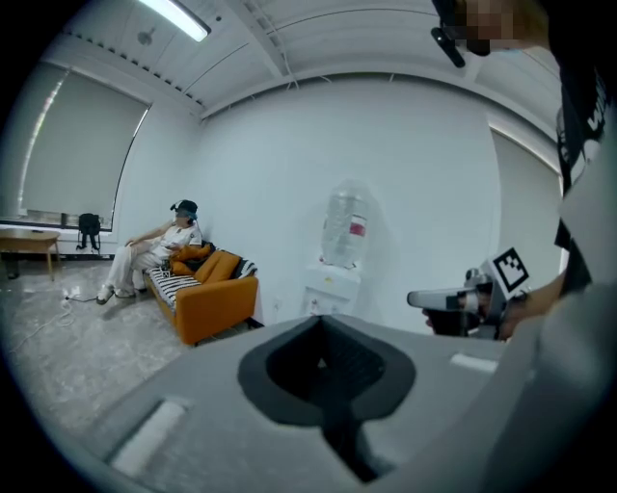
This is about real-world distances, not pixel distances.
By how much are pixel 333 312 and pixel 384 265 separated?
0.452m

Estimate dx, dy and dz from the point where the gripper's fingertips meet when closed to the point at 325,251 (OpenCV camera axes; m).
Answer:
(0.054, -0.018, 0.712)

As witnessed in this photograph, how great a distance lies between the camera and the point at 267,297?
1.181m

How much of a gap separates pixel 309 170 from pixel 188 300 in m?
1.227

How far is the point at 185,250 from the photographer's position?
1093mm

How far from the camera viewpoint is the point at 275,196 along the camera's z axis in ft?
3.906

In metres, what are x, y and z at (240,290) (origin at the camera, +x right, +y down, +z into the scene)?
(-0.581, 0.353, 1.046)

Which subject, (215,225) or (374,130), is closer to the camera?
(374,130)

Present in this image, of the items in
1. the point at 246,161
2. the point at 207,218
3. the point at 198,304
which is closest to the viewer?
the point at 198,304

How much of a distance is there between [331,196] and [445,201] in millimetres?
776

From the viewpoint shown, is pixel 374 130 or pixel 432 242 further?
pixel 374 130

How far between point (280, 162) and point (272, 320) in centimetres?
141.2

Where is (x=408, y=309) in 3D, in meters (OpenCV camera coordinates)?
(0.619, 0.425, 0.821)

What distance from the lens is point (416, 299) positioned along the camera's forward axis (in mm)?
192

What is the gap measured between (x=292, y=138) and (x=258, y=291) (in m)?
1.445

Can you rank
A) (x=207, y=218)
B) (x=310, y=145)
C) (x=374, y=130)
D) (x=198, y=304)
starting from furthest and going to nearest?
(x=207, y=218), (x=310, y=145), (x=374, y=130), (x=198, y=304)

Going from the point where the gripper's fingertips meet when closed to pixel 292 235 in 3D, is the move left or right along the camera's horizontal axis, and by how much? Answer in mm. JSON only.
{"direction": "left", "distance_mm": 177}

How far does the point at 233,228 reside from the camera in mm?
1347

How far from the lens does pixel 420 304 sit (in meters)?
0.184

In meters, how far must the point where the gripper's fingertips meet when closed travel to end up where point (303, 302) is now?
0.714

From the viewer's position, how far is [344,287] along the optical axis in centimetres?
70.0

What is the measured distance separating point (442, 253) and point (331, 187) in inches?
35.16

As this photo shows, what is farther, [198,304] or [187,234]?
[187,234]

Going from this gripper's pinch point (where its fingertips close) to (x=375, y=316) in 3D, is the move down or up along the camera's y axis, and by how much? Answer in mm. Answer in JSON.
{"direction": "down", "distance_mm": 429}

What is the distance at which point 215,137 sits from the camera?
65.25 inches

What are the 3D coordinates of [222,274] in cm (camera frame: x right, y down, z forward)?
(-77.2, 24.7, 108.8)

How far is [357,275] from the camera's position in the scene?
0.804 meters
